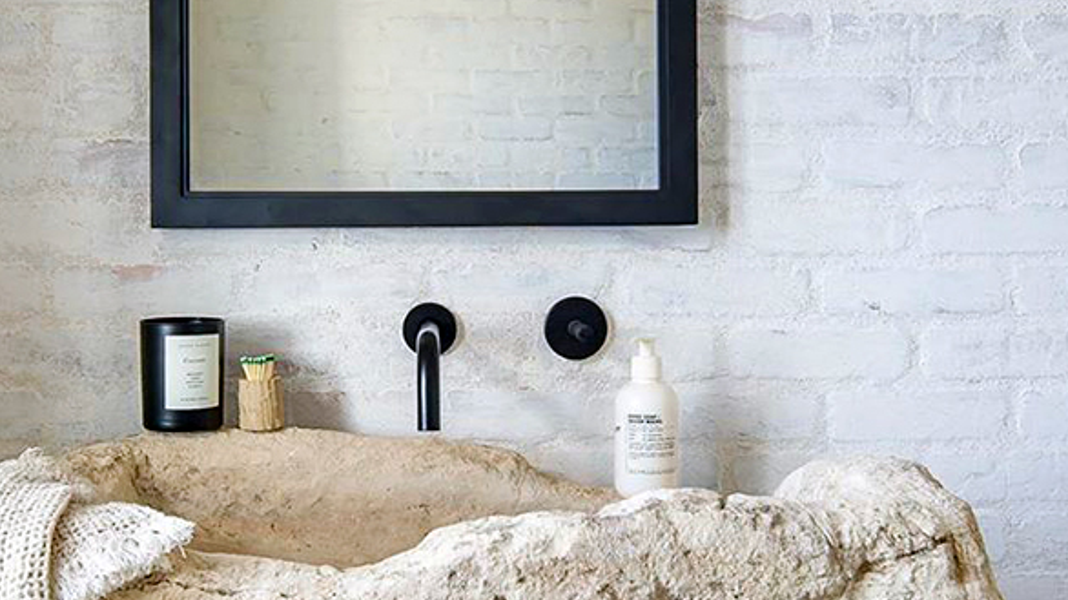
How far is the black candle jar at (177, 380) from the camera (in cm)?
155.6
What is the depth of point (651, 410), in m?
1.521
